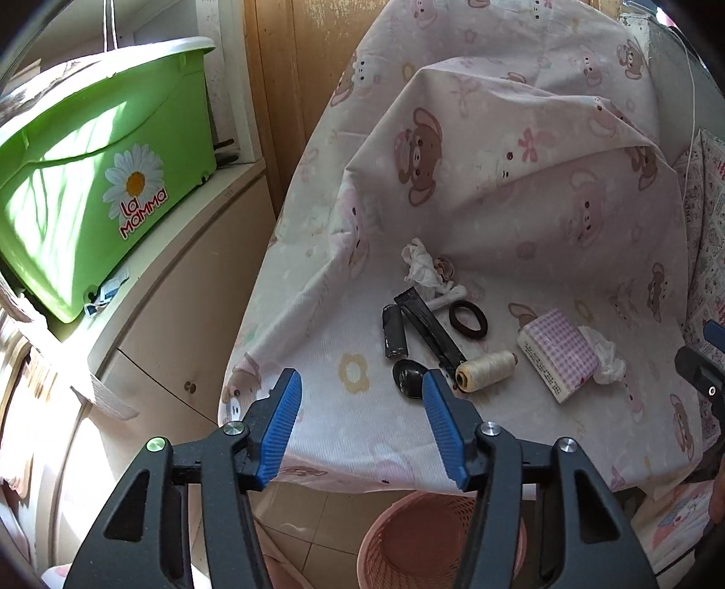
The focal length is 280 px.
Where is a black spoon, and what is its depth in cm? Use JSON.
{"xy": [408, 378], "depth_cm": 20.2}
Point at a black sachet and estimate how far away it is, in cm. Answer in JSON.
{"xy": [431, 330], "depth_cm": 22.1}
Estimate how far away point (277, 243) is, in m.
0.309
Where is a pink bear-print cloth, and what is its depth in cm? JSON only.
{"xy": [498, 181], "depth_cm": 21.0}
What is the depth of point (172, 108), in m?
0.263
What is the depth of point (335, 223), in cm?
22.7
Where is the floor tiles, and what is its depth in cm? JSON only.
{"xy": [316, 520], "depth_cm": 43.9}
